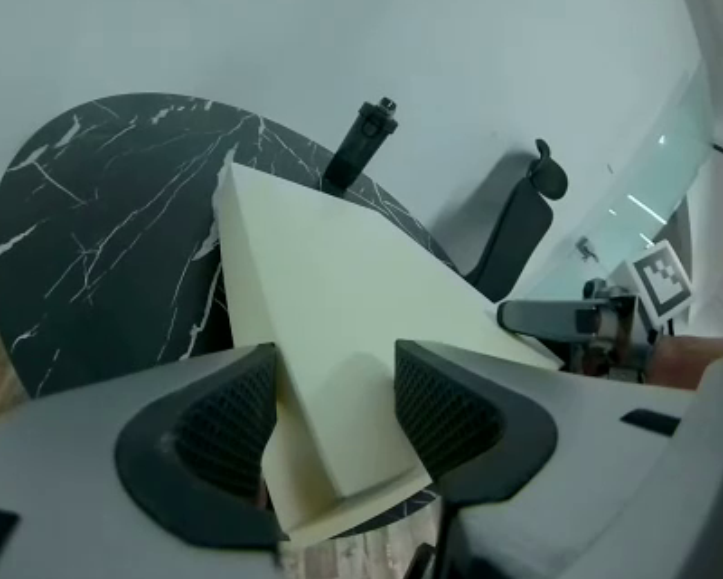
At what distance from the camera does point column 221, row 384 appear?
Roughly 6.9 centimetres from the viewpoint.
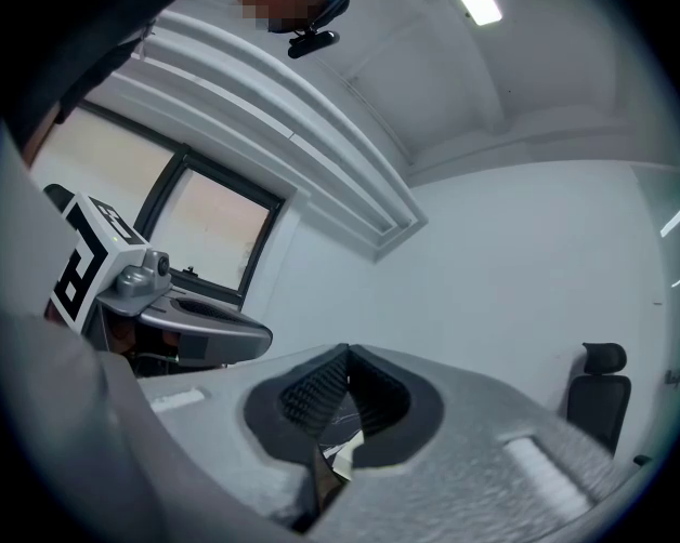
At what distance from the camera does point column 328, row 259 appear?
Roughly 143.5 centimetres from the viewpoint.
